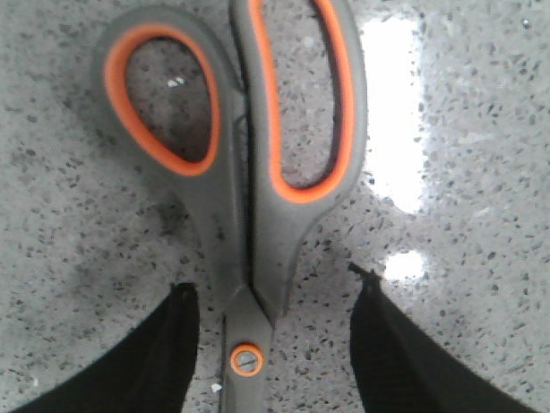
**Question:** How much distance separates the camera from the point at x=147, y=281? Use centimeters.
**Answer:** 15.0 centimeters

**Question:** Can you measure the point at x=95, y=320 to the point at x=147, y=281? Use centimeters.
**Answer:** 2.3 centimeters

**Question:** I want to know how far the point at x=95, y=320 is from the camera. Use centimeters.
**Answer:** 15.3 centimeters

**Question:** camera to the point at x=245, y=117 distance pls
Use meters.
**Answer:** 0.133 meters

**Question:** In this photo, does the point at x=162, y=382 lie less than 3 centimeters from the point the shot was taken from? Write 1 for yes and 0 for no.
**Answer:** 0

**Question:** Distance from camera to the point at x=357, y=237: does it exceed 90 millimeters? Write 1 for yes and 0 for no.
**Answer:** 1

